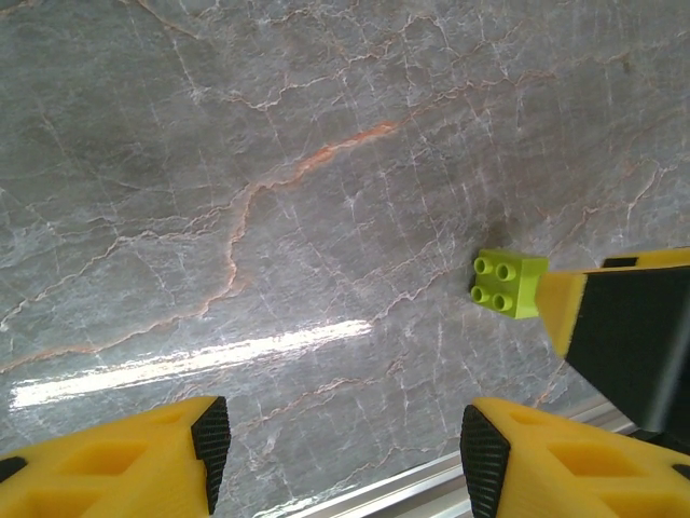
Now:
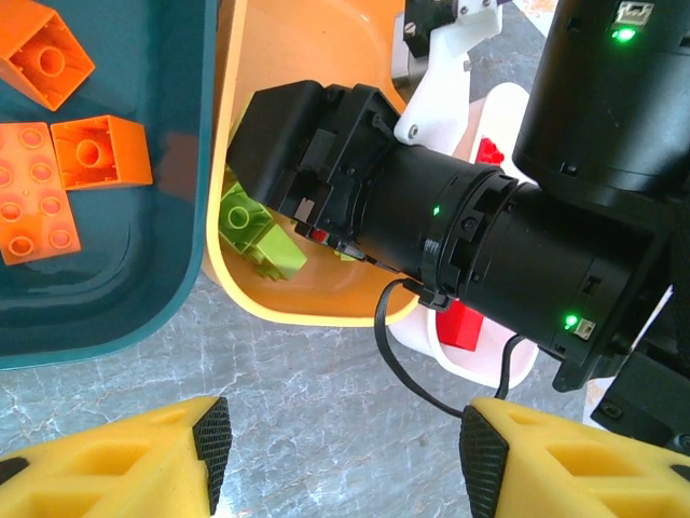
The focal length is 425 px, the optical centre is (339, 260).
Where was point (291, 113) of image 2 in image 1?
out of view
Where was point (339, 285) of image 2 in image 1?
out of view
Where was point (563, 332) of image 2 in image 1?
moved
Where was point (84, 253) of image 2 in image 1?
out of view
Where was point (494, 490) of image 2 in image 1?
on the gripper
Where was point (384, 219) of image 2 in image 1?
moved
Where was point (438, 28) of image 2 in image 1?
out of view
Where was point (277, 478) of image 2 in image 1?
[425, 81]
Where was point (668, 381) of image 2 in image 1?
on the gripper
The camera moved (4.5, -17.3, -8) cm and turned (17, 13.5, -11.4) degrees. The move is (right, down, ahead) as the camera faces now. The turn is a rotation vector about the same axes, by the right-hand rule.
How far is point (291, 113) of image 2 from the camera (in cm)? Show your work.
Same point in image 1: out of view, so can't triangulate
Estimated depth ≈ 18.5 cm
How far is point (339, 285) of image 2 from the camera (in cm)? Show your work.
Same point in image 1: out of view, so can't triangulate
Estimated depth ≈ 31.8 cm
